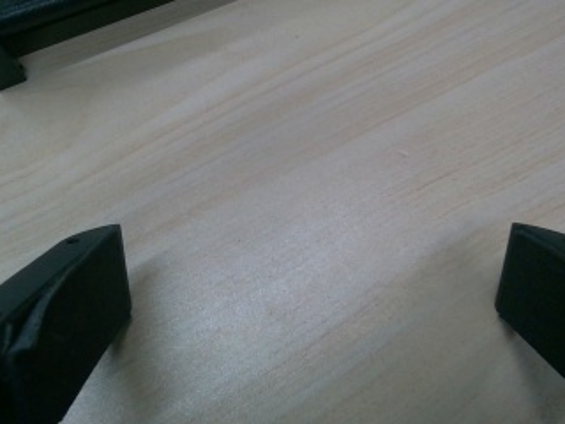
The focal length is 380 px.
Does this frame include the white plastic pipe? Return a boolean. False
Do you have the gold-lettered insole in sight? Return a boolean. False
